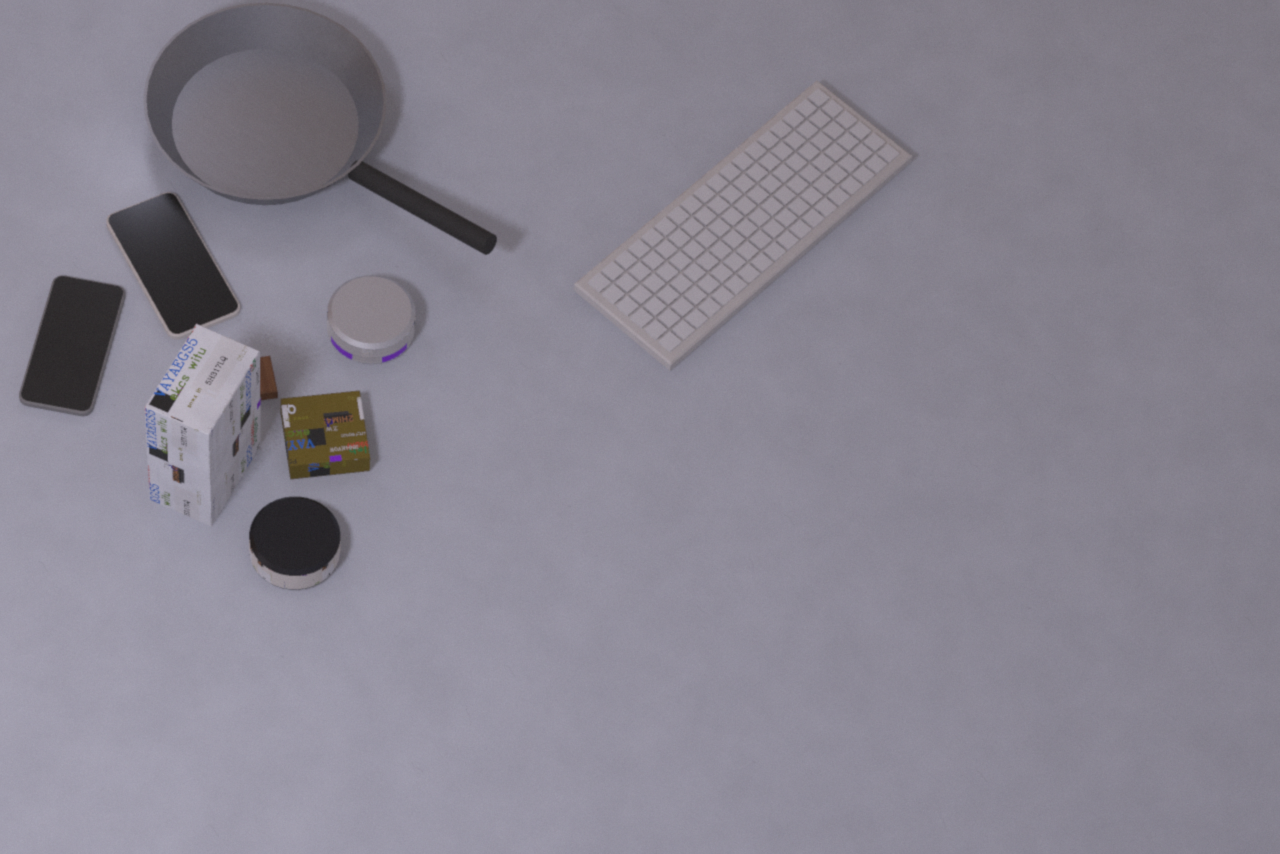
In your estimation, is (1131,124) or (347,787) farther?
(1131,124)

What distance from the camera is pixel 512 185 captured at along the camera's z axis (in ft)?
12.85

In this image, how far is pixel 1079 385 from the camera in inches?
151.44

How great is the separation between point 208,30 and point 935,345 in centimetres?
79.5

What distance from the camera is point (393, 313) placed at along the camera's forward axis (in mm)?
3786

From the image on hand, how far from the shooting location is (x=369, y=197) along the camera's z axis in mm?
3896

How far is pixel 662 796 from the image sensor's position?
358.0 cm

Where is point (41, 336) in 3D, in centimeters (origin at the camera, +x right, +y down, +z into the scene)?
(-57.5, -8.7, 377.3)

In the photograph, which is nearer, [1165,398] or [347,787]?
[347,787]

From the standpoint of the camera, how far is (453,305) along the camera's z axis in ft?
12.59

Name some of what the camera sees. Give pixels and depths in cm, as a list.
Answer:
- phone (172, 265): 382.6 cm
- can (371, 319): 378.0 cm

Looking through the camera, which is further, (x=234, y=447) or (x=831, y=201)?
(x=831, y=201)

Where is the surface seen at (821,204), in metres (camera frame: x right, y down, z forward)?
(0.181, -0.222, 3.913)

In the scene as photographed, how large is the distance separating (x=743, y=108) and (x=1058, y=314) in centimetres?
38.8

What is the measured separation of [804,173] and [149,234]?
25.73 inches

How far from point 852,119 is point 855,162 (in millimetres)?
53

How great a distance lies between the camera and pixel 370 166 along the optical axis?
386.1cm

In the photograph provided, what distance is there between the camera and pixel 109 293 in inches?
149.77
